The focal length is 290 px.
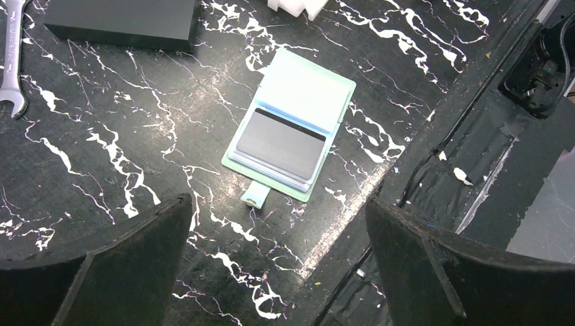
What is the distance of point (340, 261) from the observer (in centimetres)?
31.1

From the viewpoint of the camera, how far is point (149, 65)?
1.124 feet

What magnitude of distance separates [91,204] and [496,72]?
513mm

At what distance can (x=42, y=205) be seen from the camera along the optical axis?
0.979 feet

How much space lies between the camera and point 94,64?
13.28 inches

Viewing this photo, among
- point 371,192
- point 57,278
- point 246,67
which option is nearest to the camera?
point 57,278

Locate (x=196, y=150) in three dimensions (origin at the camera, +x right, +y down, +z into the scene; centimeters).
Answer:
(-9.5, -1.7, 32.4)

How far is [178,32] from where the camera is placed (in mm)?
327

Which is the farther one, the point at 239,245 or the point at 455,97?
the point at 455,97

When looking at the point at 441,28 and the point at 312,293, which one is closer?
the point at 312,293

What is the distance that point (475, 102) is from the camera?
1.214 ft

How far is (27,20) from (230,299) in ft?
1.308

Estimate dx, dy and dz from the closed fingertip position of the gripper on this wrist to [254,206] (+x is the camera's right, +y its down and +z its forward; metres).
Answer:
(-0.025, 0.023, 0.147)

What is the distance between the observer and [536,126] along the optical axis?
0.364 metres

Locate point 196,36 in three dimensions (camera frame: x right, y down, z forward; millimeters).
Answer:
(-105, -158, 356)

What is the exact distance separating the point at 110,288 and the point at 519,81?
1.570 ft

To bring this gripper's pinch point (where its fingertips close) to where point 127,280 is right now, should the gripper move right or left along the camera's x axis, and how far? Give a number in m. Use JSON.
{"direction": "left", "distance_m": 0.045}

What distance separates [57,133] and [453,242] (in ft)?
1.243

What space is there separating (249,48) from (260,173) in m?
0.157

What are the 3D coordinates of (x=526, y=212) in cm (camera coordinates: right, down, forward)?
(28.5, 5.5, 33.7)

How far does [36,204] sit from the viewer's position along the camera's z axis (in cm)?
29.8

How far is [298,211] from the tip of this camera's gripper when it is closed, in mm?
173

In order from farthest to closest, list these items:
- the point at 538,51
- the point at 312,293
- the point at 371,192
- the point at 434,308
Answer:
the point at 538,51
the point at 371,192
the point at 312,293
the point at 434,308

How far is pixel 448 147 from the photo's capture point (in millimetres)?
353

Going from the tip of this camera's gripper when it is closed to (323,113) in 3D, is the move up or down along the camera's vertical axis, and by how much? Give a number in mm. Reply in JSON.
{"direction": "up", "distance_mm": 78}

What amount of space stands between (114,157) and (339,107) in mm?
256

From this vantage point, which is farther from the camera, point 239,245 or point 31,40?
point 31,40
